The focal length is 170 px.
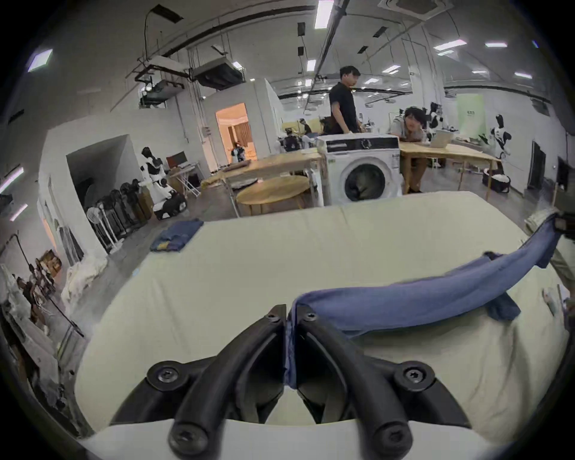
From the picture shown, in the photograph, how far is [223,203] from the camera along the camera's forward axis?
292.2 centimetres

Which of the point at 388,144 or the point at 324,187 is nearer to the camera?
the point at 388,144

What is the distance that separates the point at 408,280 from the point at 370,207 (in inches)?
17.31

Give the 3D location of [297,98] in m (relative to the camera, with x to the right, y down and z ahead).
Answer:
(0.461, -6.220, 6.504)

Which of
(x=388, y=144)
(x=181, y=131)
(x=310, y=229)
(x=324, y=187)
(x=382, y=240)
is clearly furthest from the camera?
(x=181, y=131)

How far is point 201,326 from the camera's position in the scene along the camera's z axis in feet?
1.146

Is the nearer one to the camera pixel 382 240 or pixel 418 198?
pixel 382 240

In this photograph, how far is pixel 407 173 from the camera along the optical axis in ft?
3.767

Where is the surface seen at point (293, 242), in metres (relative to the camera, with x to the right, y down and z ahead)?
(0.020, 0.042, 0.606)

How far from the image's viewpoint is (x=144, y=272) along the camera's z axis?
1.868 feet

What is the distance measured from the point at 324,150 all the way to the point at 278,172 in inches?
14.51

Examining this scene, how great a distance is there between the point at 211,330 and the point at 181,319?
0.110 m

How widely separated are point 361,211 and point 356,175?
0.602 meters

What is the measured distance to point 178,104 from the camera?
3.813 metres

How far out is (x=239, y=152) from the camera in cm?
298.9

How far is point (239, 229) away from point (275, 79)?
28.798 feet

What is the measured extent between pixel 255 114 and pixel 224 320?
6.123 meters

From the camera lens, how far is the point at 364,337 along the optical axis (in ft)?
0.901

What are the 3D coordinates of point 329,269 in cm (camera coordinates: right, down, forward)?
(11.6, 10.8, 46.2)

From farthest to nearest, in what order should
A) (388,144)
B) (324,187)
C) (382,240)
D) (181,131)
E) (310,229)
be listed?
(181,131)
(324,187)
(388,144)
(310,229)
(382,240)

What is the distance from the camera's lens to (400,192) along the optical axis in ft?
3.899

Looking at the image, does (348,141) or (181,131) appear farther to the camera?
(181,131)

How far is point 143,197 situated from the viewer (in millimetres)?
3239
